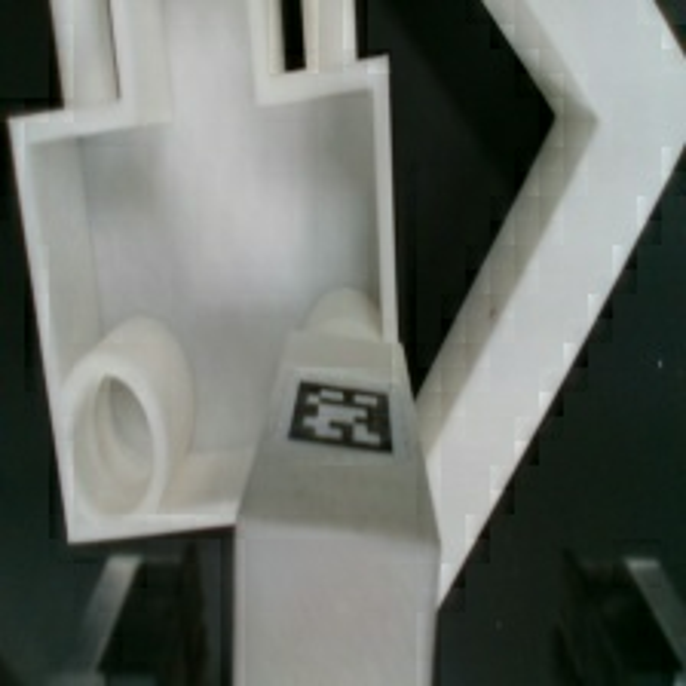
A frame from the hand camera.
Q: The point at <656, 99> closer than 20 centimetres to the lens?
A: yes
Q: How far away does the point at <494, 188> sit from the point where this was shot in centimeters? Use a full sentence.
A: The distance between the lens and the point at <494, 188> is 15.6 centimetres.
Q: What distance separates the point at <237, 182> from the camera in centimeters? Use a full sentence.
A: From where the picture was taken, the point at <237, 182> is about 15.6 centimetres away.
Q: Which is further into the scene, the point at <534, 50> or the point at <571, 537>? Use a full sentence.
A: As for the point at <534, 50> and the point at <571, 537>, the farther away is the point at <571, 537>.
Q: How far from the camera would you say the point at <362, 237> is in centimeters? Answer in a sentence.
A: The camera's distance to the point at <362, 237> comes out to 15.8 centimetres.
